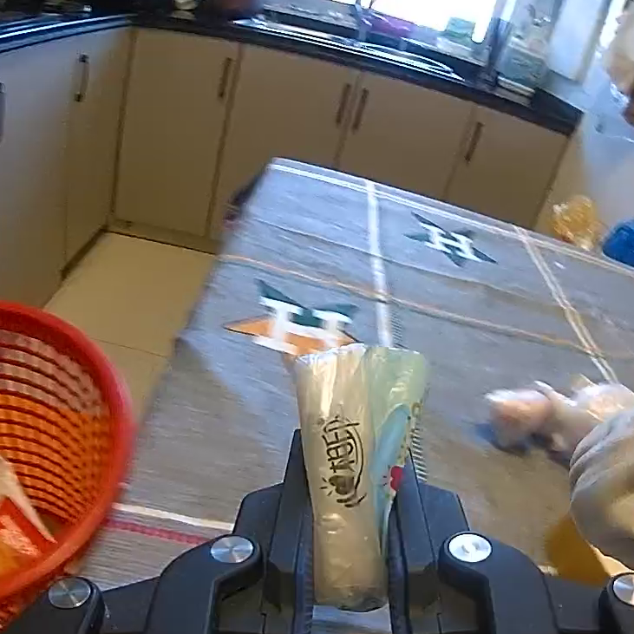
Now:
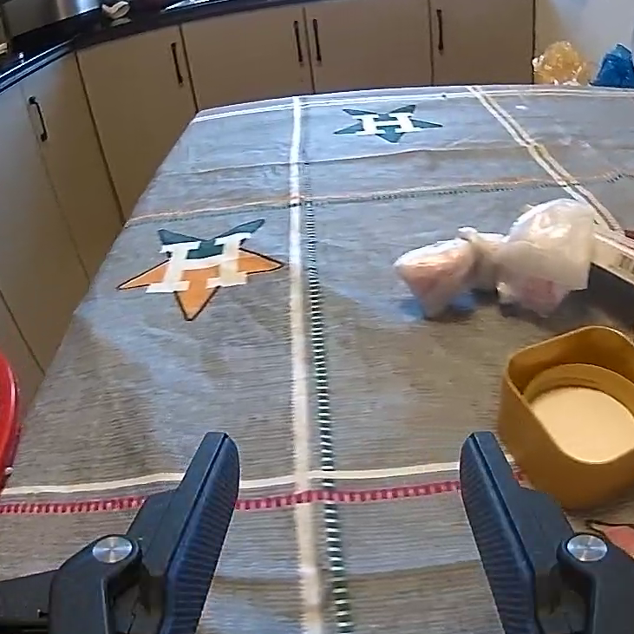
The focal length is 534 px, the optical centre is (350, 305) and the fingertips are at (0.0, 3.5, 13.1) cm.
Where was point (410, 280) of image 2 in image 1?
[497, 414]
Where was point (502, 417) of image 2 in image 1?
[549, 543]
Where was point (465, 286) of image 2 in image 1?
[530, 429]
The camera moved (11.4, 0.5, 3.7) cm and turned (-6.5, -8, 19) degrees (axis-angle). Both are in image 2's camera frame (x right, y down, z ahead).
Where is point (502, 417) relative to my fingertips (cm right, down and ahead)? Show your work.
In image 1: (549, 543)
Lens distortion: too large to triangulate
Depth ≈ 20.5 cm
Right of the camera ≈ 6.1 cm
Down from the camera ≈ 4.5 cm
Offset = (right, down, depth) - fingertips = (6.1, 4.5, 20.5) - (0.0, 3.5, 13.1) = (6.1, 1.0, 7.4) cm
Is that point where the fingertips would close? no
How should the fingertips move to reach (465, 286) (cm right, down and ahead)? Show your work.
In image 1: (530, 429)
Lens distortion: too large to triangulate
Depth ≈ 26.6 cm
Right of the camera = (x - centre x) * depth / focal length = (465 - 350) * 26.6 / 534 = 5.7 cm
Down from the camera = (y - centre y) * depth / focal length = (286 - 305) * 26.6 / 534 = -0.9 cm
Offset = (right, down, depth) - fingertips = (5.7, -0.9, 26.6) - (0.0, 3.5, 13.1) = (5.7, -4.4, 13.5) cm
Is that point where the fingertips would close? no
